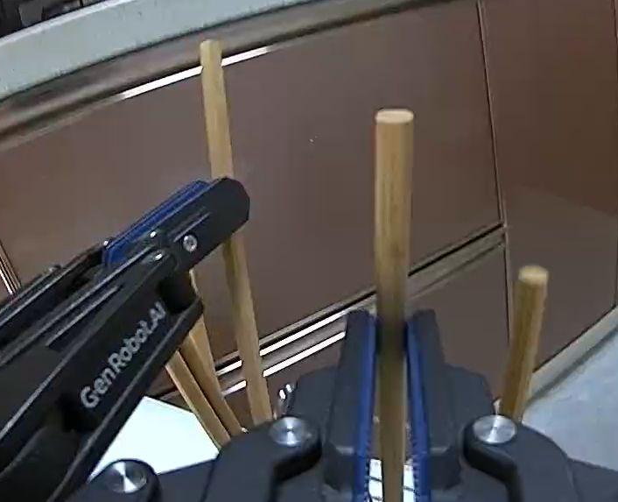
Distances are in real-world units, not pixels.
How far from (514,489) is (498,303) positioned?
0.708 meters

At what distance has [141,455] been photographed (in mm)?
432

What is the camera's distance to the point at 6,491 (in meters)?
0.075

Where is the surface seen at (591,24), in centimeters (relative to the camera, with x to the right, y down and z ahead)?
(39.1, -31.3, 62.9)

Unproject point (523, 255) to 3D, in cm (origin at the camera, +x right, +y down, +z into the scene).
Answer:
(30.5, 1.1, 72.7)

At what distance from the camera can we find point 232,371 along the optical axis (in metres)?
0.571

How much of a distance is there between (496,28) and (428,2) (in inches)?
4.22

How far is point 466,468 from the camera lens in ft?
0.251

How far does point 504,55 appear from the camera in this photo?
22.88 inches

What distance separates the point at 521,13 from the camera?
56.9 cm

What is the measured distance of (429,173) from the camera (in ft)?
1.956

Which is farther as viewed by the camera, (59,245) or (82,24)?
(59,245)

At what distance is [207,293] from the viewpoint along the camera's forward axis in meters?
0.528

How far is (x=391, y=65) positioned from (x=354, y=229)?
0.586 ft

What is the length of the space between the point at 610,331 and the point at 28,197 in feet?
3.332

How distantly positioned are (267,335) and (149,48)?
0.317m

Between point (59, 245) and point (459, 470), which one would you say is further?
point (59, 245)

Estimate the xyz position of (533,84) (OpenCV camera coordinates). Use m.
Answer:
(0.285, -0.210, 0.620)

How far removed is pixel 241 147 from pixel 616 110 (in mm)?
598

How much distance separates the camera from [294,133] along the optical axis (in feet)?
1.667

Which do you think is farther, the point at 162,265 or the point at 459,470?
the point at 162,265

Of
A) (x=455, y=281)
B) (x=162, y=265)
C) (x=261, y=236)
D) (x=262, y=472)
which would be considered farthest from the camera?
(x=455, y=281)

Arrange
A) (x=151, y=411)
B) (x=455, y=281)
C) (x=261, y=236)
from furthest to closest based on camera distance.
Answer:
(x=455, y=281)
(x=261, y=236)
(x=151, y=411)
